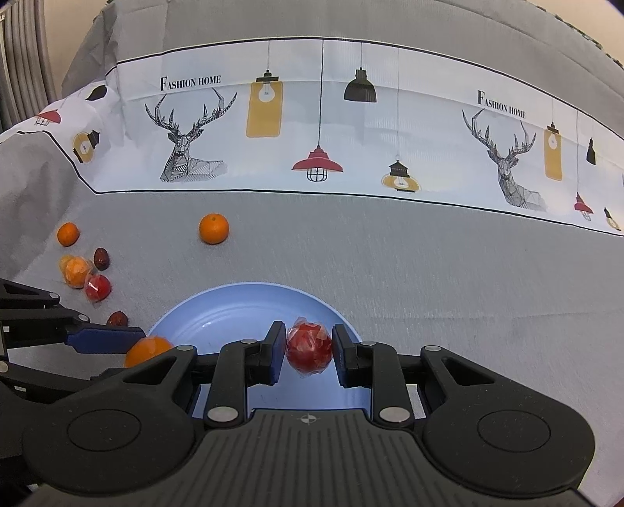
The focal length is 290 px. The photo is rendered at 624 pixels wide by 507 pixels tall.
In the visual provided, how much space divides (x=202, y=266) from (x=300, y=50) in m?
0.41

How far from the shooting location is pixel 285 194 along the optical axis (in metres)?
0.42

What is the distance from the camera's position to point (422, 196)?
1.402ft

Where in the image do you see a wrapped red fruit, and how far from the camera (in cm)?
(309, 348), 13.9 cm

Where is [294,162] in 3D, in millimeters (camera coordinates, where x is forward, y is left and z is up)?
(463, 25, 163)

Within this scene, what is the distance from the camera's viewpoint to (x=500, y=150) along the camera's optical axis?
456 millimetres

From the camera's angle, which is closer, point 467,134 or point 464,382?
point 464,382

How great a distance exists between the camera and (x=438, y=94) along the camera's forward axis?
0.44 m

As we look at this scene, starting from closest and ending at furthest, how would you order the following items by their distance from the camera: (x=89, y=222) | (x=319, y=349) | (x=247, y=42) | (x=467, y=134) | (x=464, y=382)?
(x=464, y=382) < (x=319, y=349) < (x=89, y=222) < (x=247, y=42) < (x=467, y=134)

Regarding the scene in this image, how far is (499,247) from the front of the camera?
1.170 ft

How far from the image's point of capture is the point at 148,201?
41.2 cm

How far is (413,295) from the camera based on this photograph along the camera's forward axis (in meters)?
0.30

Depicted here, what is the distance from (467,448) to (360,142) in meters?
0.49

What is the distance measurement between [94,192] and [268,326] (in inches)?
17.30

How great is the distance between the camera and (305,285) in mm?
306

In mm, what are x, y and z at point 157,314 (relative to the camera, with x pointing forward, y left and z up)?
(273, 159, -55)

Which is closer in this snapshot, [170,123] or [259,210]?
[259,210]

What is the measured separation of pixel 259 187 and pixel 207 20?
370 millimetres
